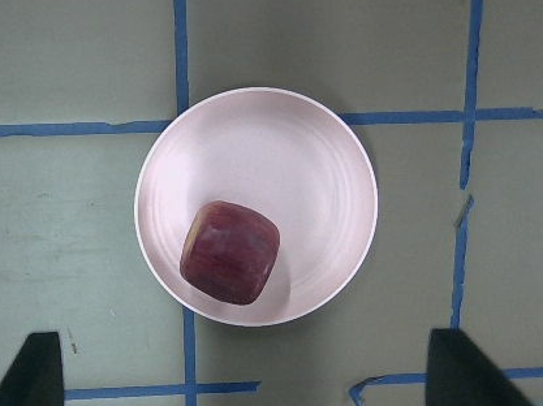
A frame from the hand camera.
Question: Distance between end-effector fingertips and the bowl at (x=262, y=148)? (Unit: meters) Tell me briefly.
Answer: 0.358 meters from the fingertips.

